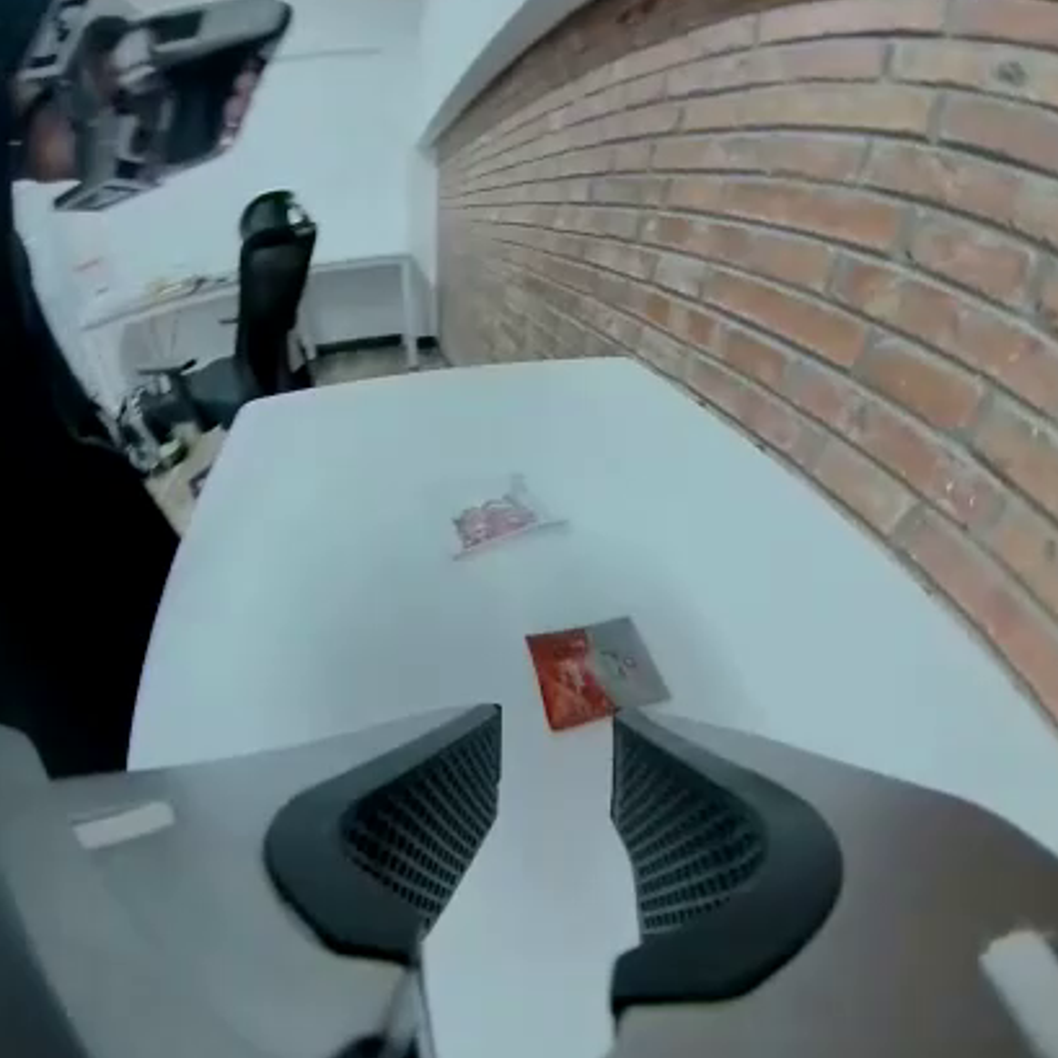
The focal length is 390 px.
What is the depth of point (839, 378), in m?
0.315
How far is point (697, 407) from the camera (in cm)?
48.3
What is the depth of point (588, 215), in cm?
62.3
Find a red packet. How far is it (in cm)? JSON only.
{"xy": [572, 699], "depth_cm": 19.6}
